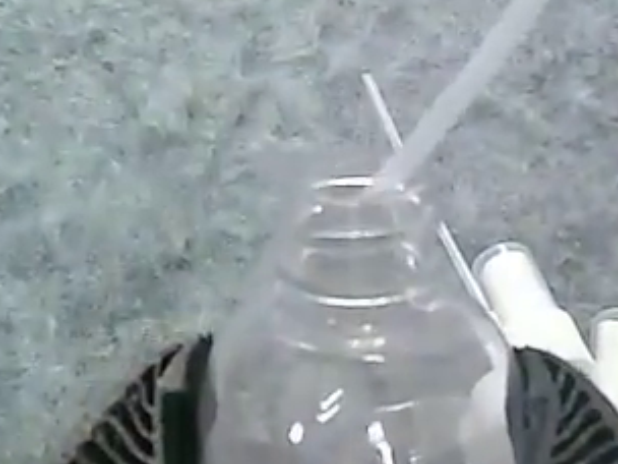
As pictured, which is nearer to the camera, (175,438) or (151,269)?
(175,438)

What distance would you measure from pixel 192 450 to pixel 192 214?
5.55 inches

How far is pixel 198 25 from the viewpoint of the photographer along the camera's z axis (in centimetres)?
28.5

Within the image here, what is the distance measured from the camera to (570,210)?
0.26m

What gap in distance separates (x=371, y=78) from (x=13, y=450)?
0.467 ft

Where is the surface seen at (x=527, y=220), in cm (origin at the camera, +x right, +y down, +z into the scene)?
(6.2, -0.3, 25.7)

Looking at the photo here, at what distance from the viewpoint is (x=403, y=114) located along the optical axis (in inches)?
10.73

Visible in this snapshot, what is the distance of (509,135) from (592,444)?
179 millimetres

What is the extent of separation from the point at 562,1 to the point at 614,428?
22.4 centimetres

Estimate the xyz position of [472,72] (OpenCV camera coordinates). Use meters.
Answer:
(0.051, -0.050, 0.283)

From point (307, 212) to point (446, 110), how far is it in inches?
2.31

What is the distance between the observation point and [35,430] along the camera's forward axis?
22.5 centimetres

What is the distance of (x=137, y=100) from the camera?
0.27 m

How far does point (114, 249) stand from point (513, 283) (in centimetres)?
10.5

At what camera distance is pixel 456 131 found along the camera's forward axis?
27.2 cm

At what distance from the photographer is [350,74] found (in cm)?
27.9

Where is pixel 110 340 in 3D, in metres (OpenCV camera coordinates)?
(-0.049, 0.027, 0.236)

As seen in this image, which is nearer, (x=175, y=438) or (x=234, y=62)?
(x=175, y=438)

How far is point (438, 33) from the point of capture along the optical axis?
28.9cm

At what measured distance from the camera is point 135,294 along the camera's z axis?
24.3 cm

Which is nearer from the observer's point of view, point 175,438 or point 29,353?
point 175,438
